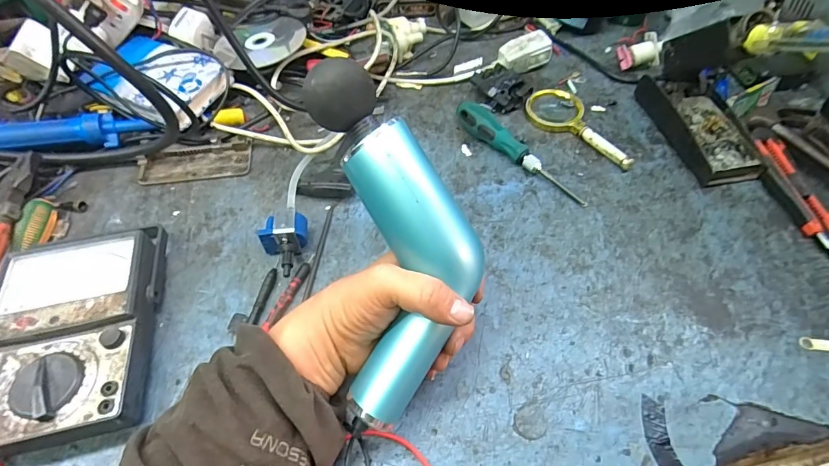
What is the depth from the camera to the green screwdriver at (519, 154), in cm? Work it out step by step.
Opposite edges: (458, 116), (587, 203)
True size across the line of sight: about 17.3 cm
Size in the image = sqrt((587 - 458)^2 + (203 - 116)^2) = 156 px
Focal length: about 430 px
Depth = focal length * true size / size in the image = 430 * 17.3 / 156 = 47.7 cm
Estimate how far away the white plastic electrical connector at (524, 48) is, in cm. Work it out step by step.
Opposite edges: (499, 64), (551, 40)
True size across the line of sight: about 7.6 cm
Size in the image = sqrt((551 - 499)^2 + (64 - 40)^2) = 57 px
Depth = focal length * true size / size in the image = 430 * 7.6 / 57 = 57.3 cm
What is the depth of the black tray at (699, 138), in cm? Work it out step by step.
Opposite edges: (646, 75), (729, 183)
True size across the line of sight: about 15.9 cm
Size in the image = sqrt((729 - 646)^2 + (183 - 75)^2) = 136 px
Depth = focal length * true size / size in the image = 430 * 15.9 / 136 = 50.3 cm
